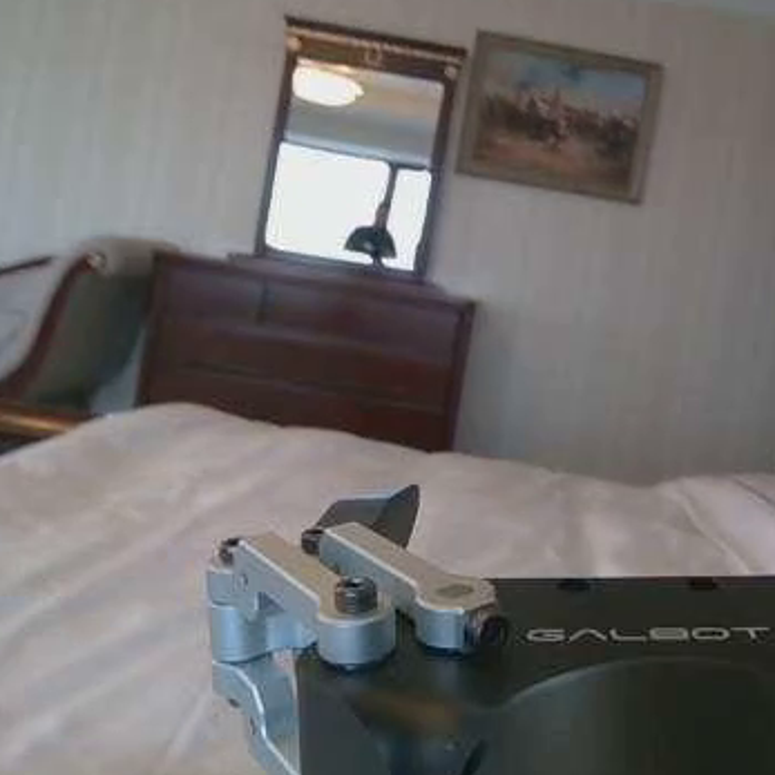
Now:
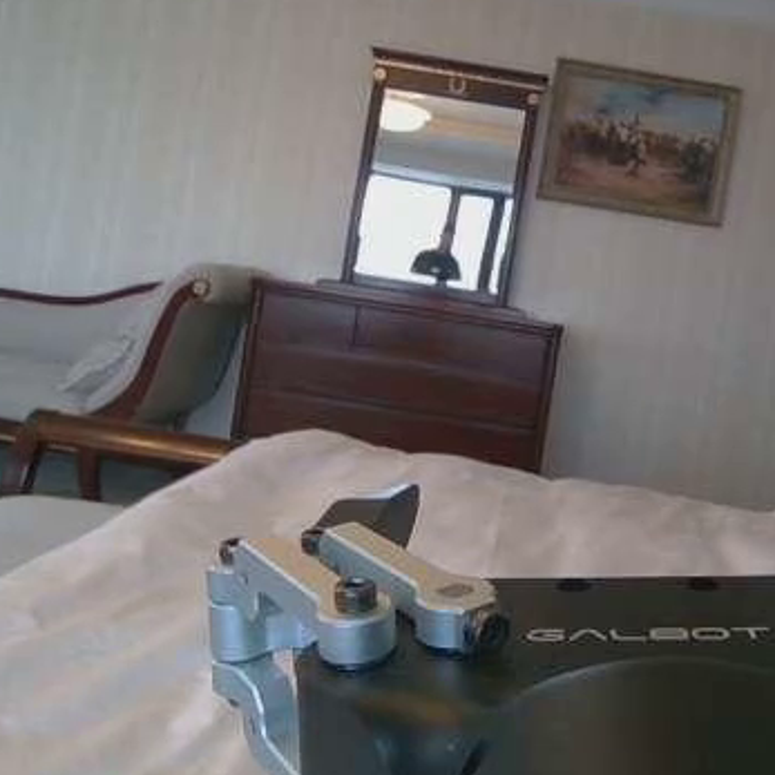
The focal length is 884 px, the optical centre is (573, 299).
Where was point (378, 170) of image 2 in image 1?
[290, 142]
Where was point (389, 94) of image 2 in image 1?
[302, 64]
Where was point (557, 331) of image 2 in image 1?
[470, 307]
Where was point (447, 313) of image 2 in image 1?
[359, 289]
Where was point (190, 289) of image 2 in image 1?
[86, 261]
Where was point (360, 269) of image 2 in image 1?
[272, 243]
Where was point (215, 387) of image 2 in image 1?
[122, 364]
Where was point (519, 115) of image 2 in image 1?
[436, 87]
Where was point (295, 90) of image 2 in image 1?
[205, 58]
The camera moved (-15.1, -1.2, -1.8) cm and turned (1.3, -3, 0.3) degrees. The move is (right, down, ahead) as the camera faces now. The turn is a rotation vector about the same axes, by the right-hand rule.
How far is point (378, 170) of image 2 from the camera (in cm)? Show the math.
Same point in image 1: (290, 142)
Lens distortion: small
Without the rotation = (290, 142) rotated by (-1.3, 3, -0.3) degrees = (340, 166)
Disparity in x = 340 - 378 = -38 px
Pixels from centre = 340 - 573 = -233 px
Depth = (focal length * move right - pixels from centre * move ahead) / disparity = (884 * (-15.1) - (-233) * (-1.8)) / (-38) = (-13348.4 - 419.4) / (-38) = -13767.8 / (-38) = 362.3 cm
